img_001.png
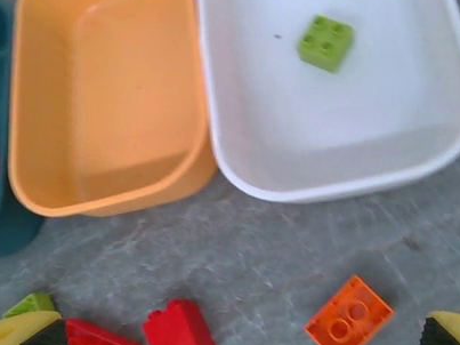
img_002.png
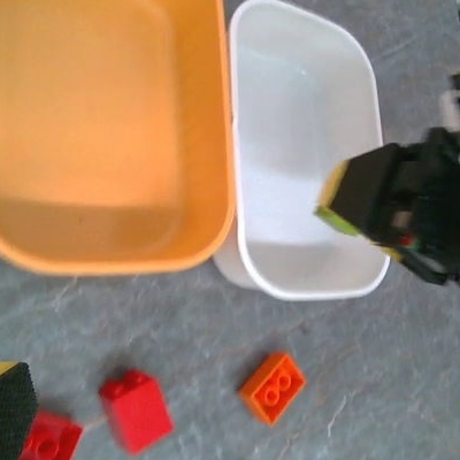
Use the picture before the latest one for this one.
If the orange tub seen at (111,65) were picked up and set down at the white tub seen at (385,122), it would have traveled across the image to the right.
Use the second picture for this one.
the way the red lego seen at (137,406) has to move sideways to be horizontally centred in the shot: right.
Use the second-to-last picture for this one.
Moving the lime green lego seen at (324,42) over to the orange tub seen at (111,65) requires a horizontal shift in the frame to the left.
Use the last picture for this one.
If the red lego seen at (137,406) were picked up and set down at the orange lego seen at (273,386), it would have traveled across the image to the right.
